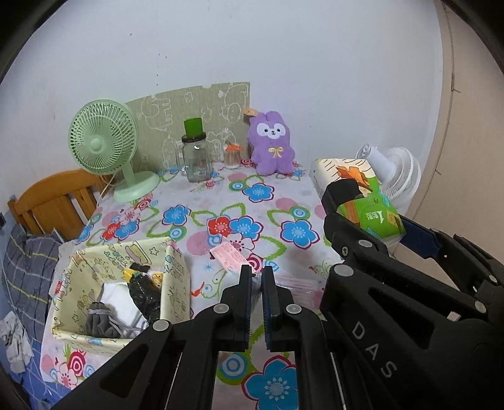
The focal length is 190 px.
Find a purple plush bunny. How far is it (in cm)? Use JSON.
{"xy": [272, 145], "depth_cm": 54.2}
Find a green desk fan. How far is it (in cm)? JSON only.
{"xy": [104, 142], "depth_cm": 33.4}
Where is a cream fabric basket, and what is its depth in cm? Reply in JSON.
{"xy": [176, 262], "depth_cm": 24.4}
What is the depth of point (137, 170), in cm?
62.2
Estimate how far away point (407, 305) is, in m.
0.04
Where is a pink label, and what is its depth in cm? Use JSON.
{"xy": [233, 257], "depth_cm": 33.2}
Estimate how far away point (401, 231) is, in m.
0.11
